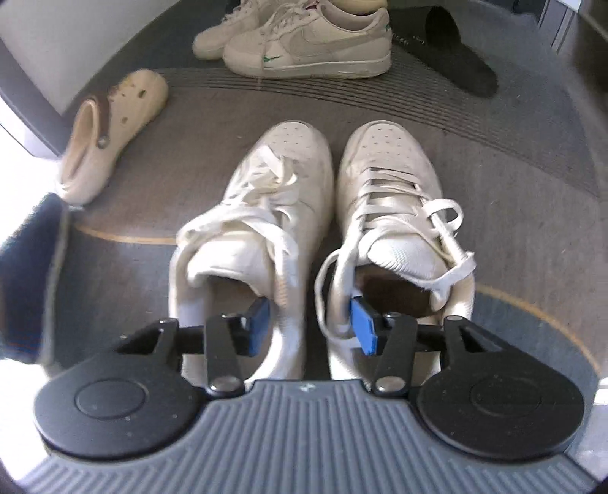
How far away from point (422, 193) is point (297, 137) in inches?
4.96

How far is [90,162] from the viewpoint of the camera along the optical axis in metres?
0.301

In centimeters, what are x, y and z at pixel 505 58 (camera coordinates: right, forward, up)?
(40.5, 39.0, 37.2)

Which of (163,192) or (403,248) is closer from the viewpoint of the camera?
(403,248)

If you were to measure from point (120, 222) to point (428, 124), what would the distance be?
0.427 meters

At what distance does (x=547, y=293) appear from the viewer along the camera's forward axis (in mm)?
232

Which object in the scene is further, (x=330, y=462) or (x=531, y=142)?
(x=531, y=142)

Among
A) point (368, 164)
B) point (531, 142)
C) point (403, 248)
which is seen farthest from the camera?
point (531, 142)

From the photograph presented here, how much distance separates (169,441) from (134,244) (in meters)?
0.324

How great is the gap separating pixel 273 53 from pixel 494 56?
441 mm

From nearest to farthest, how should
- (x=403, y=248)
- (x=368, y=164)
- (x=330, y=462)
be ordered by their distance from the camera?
(x=330, y=462) < (x=403, y=248) < (x=368, y=164)

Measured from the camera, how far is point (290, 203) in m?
0.193

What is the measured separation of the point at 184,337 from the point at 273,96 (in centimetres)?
37.3

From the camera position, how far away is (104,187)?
34.2cm

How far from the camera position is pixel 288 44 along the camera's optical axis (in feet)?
1.082

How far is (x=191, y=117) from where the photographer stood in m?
0.371

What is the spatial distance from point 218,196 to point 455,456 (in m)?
0.318

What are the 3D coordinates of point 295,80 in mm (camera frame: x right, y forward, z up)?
(-22, 379, 236)

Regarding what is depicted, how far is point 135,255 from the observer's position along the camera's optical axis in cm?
29.5

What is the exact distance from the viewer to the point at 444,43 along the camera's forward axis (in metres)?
0.364

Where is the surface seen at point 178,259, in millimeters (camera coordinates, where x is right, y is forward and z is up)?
(-81, 162, -13)

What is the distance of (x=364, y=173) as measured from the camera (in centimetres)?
21.8
